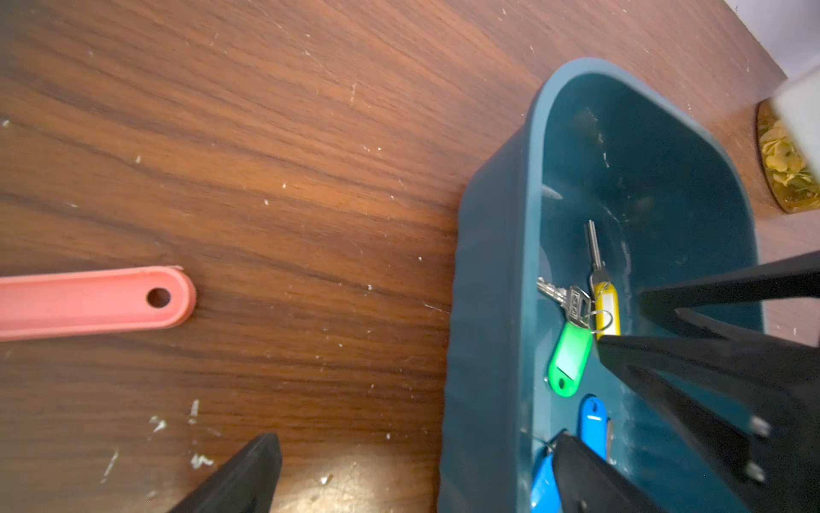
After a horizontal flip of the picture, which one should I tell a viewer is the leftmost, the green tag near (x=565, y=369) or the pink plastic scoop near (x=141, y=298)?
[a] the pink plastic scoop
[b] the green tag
b
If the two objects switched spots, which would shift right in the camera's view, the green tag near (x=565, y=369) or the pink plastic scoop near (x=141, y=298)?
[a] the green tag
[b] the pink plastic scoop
b
